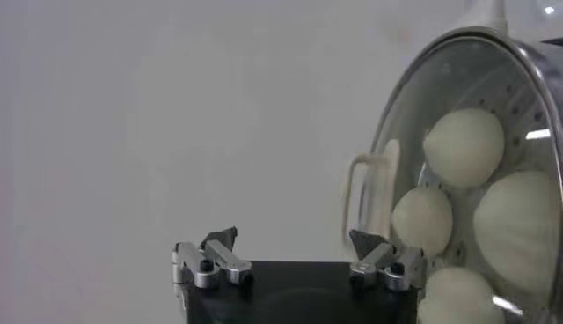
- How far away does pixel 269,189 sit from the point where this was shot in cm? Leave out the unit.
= 58.6
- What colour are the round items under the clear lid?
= Off-white
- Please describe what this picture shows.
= A black and silver gripper points at a pale surface, with a see-through-lidded pot holding several round white buns on the right.
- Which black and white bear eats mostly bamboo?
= The giant panda
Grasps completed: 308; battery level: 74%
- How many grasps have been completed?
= 308 grasps have been completed.
